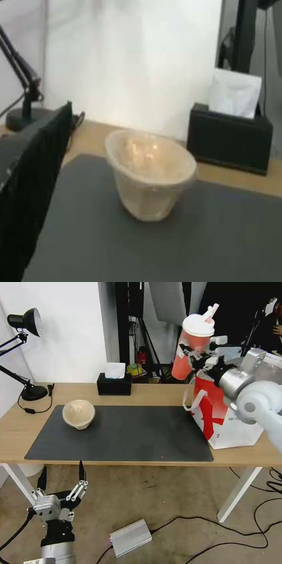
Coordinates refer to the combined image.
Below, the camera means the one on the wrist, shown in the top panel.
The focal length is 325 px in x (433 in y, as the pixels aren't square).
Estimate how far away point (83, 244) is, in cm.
42.7
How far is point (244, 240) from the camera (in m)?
0.485
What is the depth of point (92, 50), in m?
0.960
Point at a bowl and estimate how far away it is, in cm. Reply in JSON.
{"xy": [151, 182], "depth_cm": 43.6}
